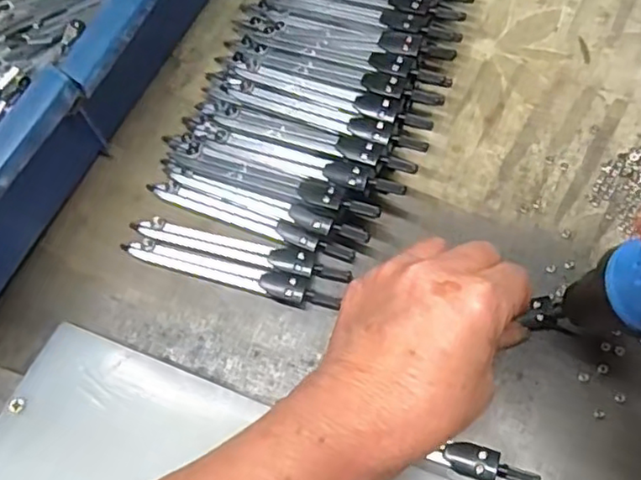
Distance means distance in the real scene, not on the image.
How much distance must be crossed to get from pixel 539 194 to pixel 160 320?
0.20m

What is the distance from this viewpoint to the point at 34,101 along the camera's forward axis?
275 millimetres

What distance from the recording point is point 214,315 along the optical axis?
0.32 m

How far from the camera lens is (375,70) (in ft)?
1.07

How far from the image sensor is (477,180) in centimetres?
33.0

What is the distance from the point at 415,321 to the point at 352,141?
11.3cm

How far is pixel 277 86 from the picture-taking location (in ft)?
1.10

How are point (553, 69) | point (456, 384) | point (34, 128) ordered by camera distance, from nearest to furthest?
point (456, 384) → point (34, 128) → point (553, 69)

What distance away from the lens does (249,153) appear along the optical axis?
0.33 meters

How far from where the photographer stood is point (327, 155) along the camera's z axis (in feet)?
1.03

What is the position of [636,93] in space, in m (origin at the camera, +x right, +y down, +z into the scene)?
(0.173, -0.080, 0.340)

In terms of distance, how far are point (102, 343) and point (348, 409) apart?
136 millimetres

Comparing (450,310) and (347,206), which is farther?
(347,206)

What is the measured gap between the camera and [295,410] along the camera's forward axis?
0.24 meters

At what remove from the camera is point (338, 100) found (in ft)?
1.07

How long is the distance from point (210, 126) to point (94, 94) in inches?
2.42

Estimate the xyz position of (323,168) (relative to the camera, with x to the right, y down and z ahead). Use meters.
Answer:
(0.001, -0.035, 0.312)

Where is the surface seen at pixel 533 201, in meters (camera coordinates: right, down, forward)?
(0.111, -0.020, 0.323)

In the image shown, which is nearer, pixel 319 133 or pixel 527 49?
pixel 319 133

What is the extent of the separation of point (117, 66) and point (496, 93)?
20.0 cm

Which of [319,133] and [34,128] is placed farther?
[319,133]

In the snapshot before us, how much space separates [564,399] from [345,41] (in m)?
0.21

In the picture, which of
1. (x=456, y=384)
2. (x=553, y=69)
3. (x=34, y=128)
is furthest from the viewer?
(x=553, y=69)
